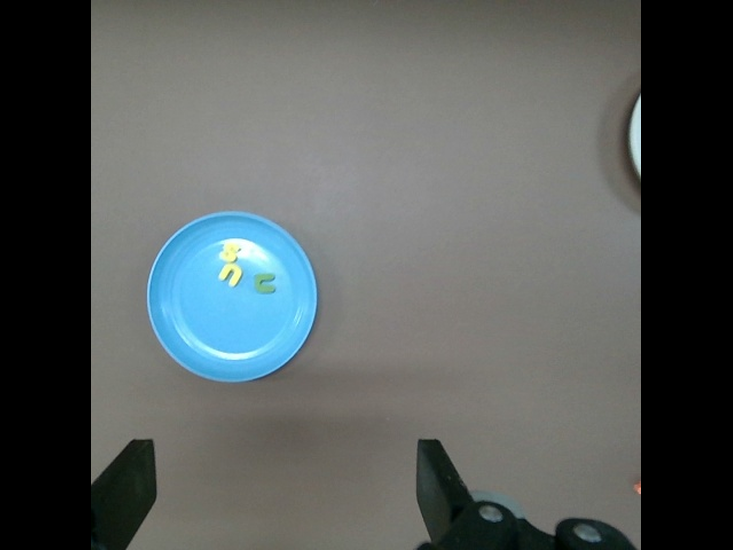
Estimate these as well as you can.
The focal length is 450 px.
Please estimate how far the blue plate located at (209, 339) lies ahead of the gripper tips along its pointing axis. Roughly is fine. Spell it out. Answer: Thirty-seven centimetres
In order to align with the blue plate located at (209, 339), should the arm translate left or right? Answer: Left
